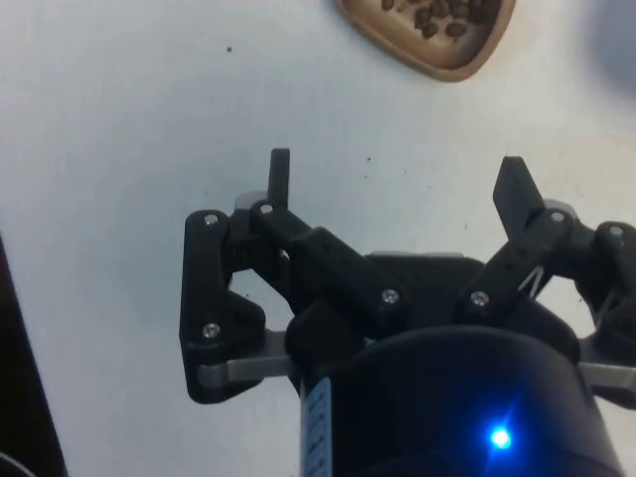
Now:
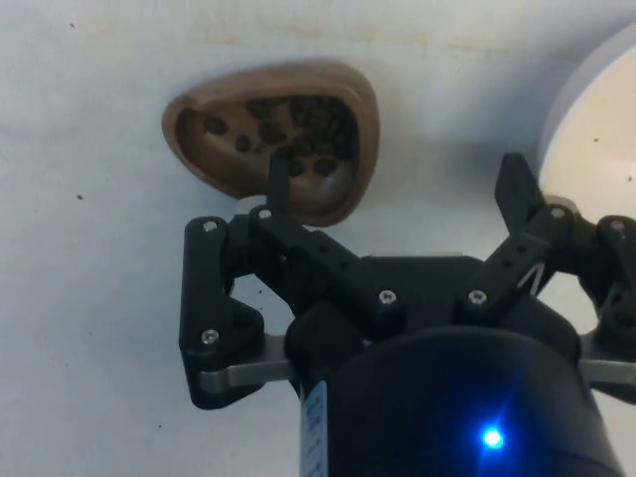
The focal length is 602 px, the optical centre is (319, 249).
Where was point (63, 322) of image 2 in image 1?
[183, 178]
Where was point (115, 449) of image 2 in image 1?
hidden
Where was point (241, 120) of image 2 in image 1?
out of view
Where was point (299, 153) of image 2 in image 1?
[436, 15]
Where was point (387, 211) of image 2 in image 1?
[499, 82]
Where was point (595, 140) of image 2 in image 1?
out of view
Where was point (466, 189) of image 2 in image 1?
[573, 65]
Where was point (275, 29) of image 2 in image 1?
out of view
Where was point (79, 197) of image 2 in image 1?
[228, 49]
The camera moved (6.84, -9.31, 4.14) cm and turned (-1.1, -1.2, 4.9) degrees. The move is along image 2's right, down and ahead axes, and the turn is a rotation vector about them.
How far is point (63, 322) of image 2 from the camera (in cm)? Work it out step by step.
In image 1: (183, 178)
Lens distortion: small
Without the rotation = (183, 178) rotated by (1.1, 1.2, -4.9) degrees = (190, 178)
Parallax in y = 178 - 322 = -144 px
Pixels from centre = 178 - 249 = -71 px
Depth = (focal length * move down - pixels from centre * move ahead) / parallax = (602 * (-9.31) - (-71) * 4.14) / (-144) = (-5604.62 - (-293.94)) / (-144) = -5310.68 / (-144) = 36.9 cm
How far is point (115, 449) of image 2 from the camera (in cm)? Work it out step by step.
In image 1: hidden, so can't triangulate
Depth by eye: about 44.4 cm
